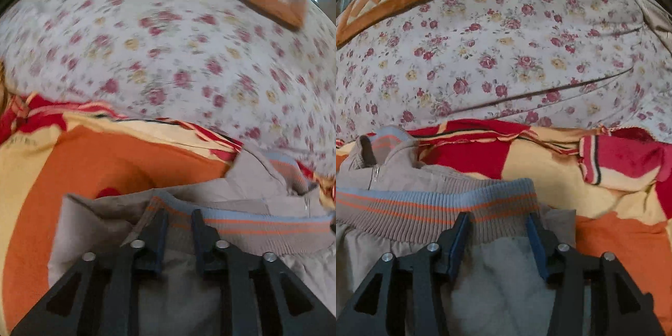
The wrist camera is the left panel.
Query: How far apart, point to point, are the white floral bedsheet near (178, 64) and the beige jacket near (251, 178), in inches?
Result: Around 7.8 inches.
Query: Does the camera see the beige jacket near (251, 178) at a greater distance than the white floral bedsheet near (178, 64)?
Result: no
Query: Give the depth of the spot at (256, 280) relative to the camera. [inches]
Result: Approximately 2.2 inches.
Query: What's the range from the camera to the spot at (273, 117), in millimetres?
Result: The spot at (273, 117) sits about 241 millimetres away.
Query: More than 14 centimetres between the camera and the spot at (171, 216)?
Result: no
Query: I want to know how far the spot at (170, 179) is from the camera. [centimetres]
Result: 17.0 centimetres.
